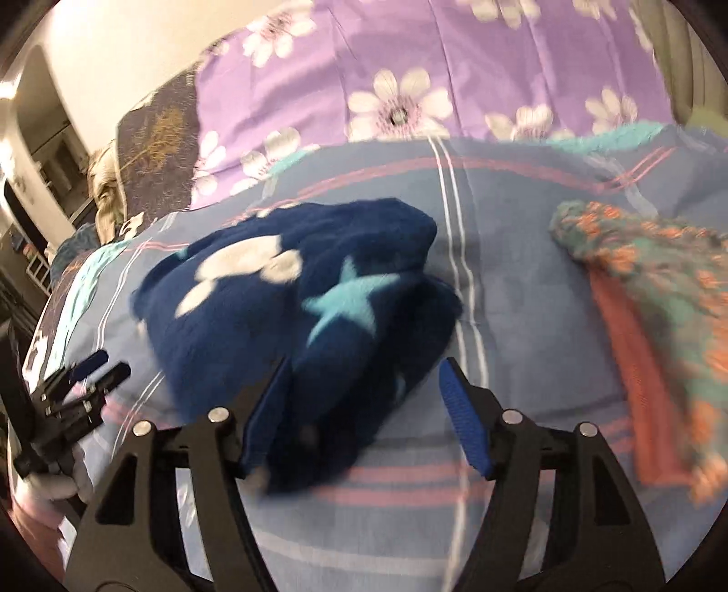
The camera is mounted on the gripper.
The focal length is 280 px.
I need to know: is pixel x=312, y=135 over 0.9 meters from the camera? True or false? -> False.
